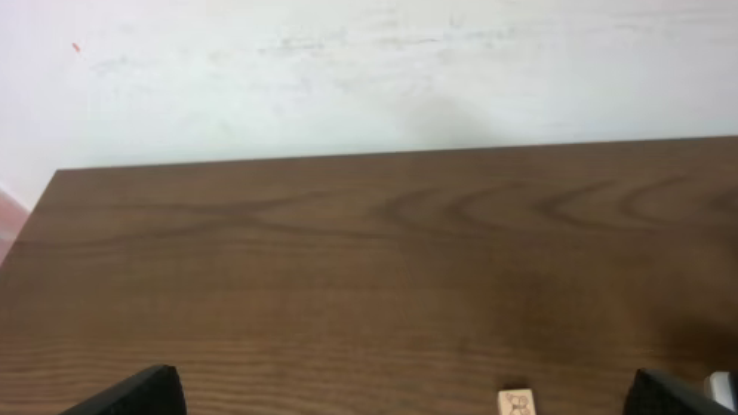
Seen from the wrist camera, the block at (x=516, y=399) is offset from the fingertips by 0.11 m right.
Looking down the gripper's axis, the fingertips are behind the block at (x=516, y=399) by 0.25 m.
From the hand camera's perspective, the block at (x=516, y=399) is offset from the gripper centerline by 0.27 m down.
